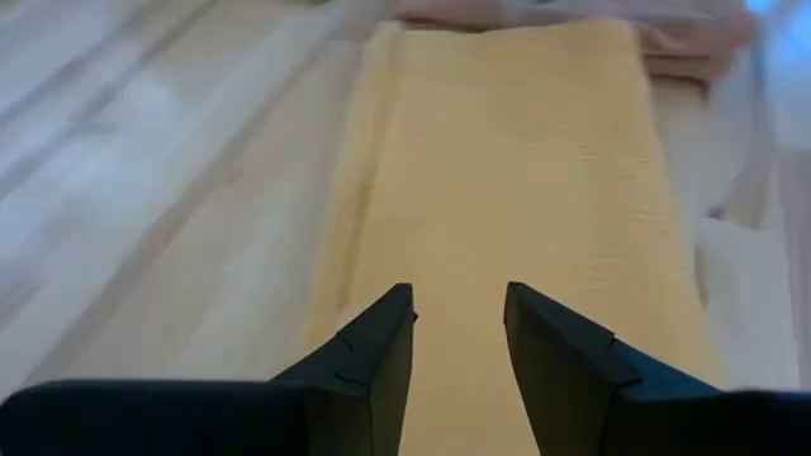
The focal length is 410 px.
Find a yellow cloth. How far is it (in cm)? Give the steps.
Position in the image: (502, 181)
Edges: (326, 240), (677, 236)
Apparent size = √((677 − 326)² + (240 − 236)²) = 351 px
True size ≈ 19.1 cm
Distance = focal length × true size ÷ apparent size = 410 × 19.1 ÷ 351 = 22.3 cm
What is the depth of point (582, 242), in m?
0.22
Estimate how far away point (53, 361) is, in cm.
18.8
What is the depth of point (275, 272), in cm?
21.2
